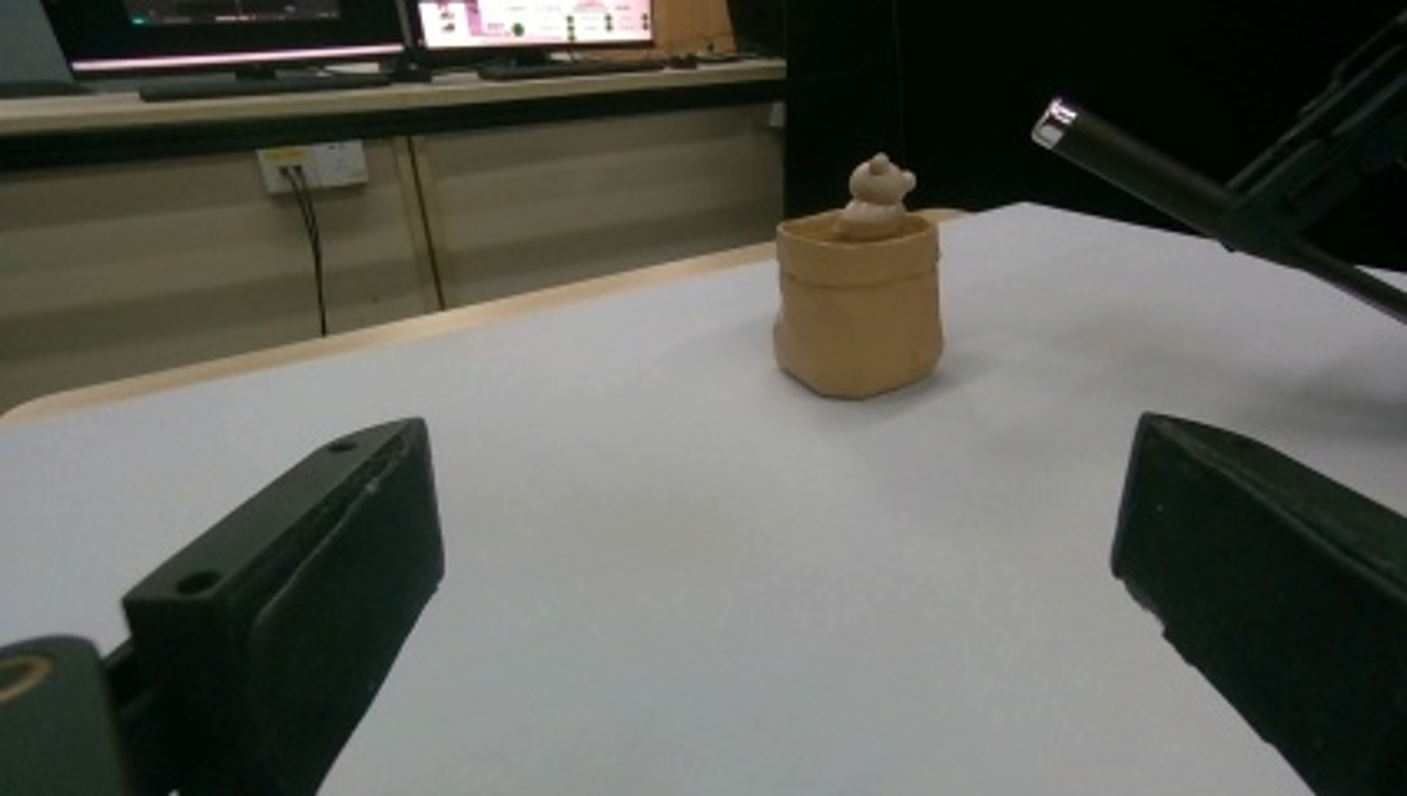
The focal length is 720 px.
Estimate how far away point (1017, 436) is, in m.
0.312
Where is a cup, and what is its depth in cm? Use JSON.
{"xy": [861, 300], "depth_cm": 32.1}
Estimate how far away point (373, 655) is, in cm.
7.4
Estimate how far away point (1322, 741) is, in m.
0.063
